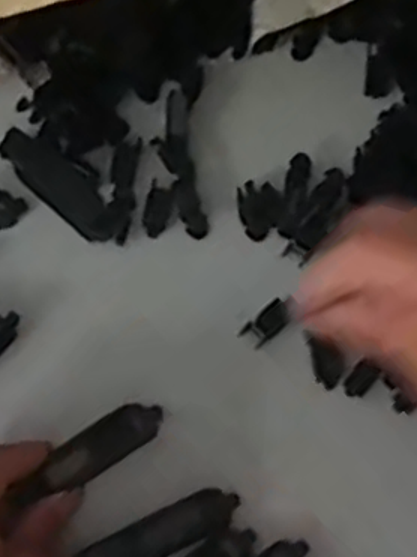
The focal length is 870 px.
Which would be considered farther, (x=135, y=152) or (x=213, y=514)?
(x=135, y=152)

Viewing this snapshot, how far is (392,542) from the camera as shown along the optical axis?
1.230 feet

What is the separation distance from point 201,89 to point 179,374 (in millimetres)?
158

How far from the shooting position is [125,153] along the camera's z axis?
0.450 metres

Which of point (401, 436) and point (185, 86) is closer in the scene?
point (401, 436)

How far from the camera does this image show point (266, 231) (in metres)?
0.432

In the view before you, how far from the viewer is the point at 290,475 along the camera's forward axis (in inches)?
15.19

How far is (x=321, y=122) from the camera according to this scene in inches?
18.07

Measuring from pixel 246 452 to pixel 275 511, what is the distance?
0.096 feet

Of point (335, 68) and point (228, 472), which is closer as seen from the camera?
point (228, 472)

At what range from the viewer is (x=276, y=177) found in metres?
0.441

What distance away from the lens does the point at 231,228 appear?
43.4cm

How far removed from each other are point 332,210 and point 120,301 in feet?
0.368

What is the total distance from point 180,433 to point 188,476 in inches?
0.82

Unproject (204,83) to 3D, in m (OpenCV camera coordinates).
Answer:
(-0.002, -0.102, 0.471)

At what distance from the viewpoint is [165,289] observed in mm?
423

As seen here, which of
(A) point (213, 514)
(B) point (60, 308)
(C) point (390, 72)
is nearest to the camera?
(A) point (213, 514)

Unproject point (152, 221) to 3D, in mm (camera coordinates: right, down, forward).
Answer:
(-28, -28, 436)

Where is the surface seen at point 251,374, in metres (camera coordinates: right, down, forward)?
(0.020, 0.045, 0.402)

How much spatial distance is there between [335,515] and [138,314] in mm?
132

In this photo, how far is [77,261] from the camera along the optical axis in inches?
16.88

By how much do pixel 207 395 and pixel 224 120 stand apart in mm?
148

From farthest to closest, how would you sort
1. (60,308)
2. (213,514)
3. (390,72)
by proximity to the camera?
(390,72), (60,308), (213,514)
